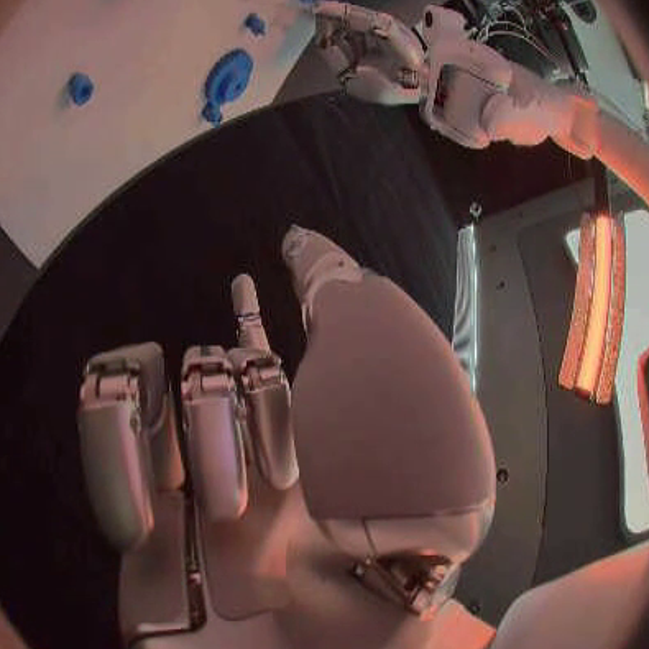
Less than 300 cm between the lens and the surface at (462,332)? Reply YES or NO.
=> YES
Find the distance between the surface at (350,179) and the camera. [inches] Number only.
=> 40.0
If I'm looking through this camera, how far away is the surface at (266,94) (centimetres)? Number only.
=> 27.5
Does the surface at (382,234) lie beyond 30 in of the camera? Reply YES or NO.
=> YES
